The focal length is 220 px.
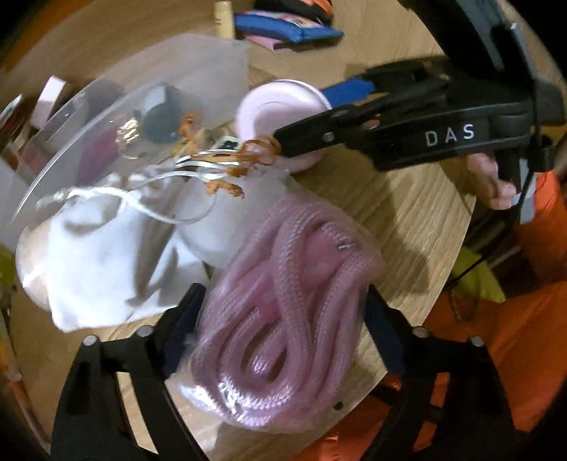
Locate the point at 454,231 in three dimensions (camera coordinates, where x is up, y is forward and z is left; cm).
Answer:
(0.1, 14.1, -14.1)

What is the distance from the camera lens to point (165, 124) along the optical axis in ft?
0.426

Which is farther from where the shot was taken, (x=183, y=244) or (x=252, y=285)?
(x=183, y=244)

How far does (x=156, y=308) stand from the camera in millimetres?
111

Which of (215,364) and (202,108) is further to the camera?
(202,108)

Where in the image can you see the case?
(279, 106)

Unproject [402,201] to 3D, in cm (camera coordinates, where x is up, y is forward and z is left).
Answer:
(2.4, 15.1, -9.1)

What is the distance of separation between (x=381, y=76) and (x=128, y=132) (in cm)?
18.0

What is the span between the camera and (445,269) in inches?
5.07

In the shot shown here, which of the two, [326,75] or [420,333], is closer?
[420,333]

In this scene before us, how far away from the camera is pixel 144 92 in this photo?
3.78 inches

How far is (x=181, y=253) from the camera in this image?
11.9 cm

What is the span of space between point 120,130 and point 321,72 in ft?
0.845

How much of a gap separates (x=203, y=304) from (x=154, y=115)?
0.128 metres

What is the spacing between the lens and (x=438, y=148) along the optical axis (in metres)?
0.066

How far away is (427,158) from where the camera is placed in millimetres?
70

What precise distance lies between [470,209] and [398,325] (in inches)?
6.50

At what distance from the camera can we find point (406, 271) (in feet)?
0.422
